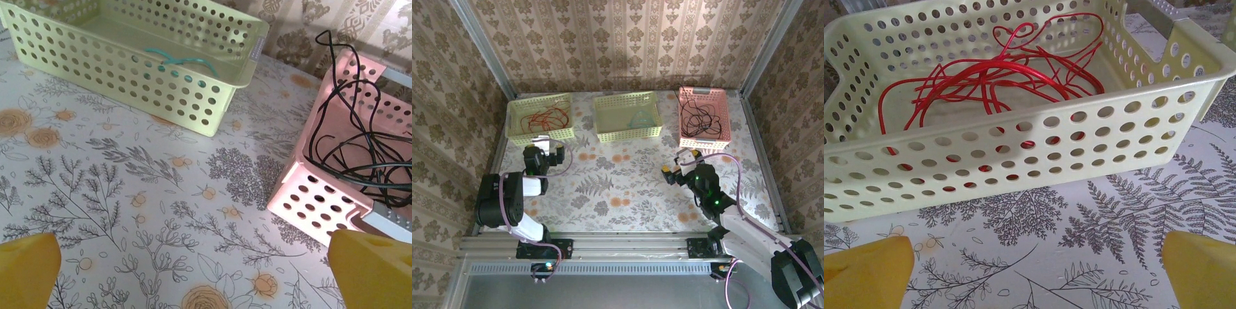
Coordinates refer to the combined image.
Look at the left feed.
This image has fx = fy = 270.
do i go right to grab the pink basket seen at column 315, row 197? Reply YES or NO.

YES.

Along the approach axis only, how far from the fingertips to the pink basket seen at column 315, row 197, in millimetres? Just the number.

115

